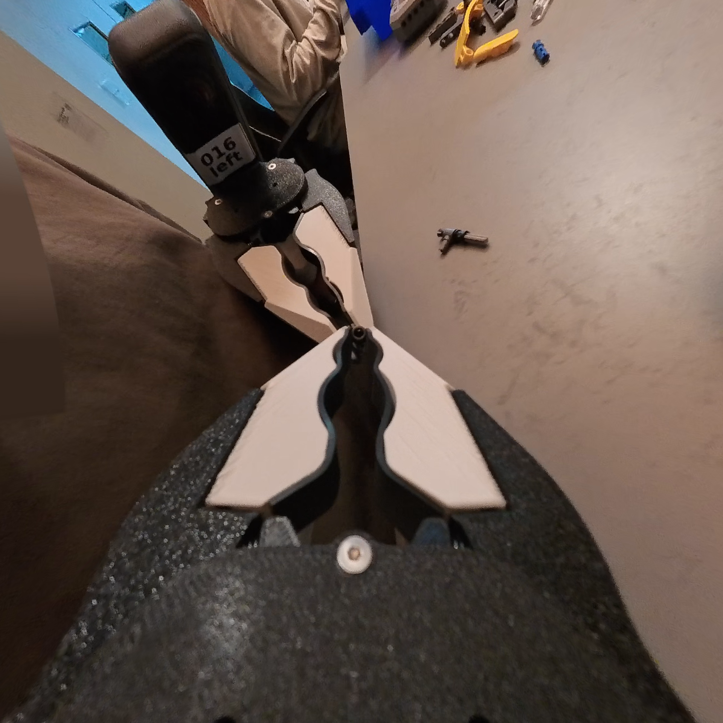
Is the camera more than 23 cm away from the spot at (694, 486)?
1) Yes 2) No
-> 2) No
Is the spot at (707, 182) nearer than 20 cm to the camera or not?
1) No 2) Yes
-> 2) Yes
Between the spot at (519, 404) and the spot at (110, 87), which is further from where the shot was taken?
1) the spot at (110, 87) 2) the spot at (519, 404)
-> 1) the spot at (110, 87)
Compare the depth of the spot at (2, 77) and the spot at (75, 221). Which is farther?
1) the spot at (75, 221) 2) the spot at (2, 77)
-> 2) the spot at (2, 77)
